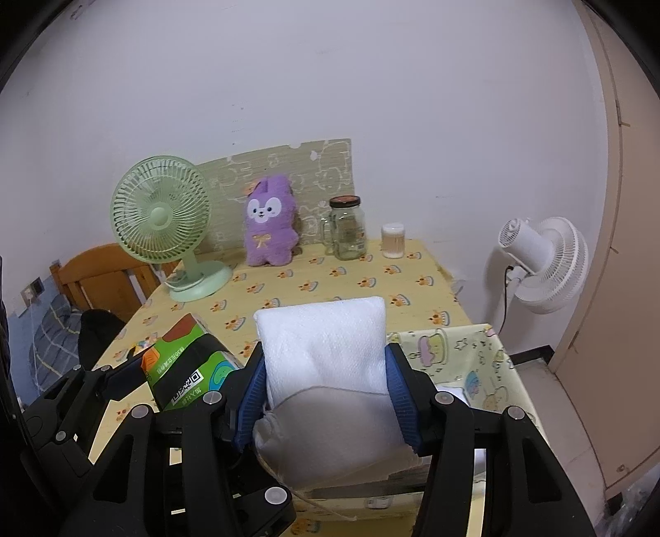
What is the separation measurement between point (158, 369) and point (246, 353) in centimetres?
26.2

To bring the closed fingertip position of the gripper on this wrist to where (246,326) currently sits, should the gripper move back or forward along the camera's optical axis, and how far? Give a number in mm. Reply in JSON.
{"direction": "forward", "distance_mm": 301}

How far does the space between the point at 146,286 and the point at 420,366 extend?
0.937 meters

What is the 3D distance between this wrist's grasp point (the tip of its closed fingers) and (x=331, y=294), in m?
0.362

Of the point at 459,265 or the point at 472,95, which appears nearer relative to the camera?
the point at 472,95

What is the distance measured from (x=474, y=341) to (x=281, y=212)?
49.9 centimetres

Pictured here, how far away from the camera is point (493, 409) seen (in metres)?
0.183

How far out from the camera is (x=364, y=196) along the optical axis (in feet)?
2.124

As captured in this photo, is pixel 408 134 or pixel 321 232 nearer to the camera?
pixel 408 134

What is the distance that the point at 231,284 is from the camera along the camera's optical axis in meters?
0.567

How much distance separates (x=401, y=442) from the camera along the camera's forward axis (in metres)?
0.085

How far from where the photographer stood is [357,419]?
0.091m

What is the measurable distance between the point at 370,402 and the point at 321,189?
2.041 ft

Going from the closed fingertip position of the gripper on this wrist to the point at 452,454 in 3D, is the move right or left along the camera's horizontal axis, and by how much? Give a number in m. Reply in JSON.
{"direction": "right", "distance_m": 0.032}

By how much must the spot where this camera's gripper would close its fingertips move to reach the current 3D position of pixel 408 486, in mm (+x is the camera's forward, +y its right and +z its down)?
(19, 63, 124)

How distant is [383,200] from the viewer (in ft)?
2.136

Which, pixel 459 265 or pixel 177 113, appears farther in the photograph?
pixel 459 265

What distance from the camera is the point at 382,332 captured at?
118 mm

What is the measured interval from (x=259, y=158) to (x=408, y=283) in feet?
1.594

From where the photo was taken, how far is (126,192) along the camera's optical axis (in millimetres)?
343

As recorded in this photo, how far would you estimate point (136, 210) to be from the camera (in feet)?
1.203

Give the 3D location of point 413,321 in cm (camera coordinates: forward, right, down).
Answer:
(39.4, 13.9, 6.0)

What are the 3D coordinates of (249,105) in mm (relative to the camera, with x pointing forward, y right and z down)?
(517, -203, -465)

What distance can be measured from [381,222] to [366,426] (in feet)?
2.130

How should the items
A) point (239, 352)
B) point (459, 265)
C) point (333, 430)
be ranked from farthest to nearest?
point (459, 265) → point (239, 352) → point (333, 430)

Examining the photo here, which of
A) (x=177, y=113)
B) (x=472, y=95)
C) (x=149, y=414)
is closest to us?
(x=149, y=414)

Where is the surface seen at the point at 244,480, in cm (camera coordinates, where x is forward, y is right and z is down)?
(6.6, -2.9, 6.8)
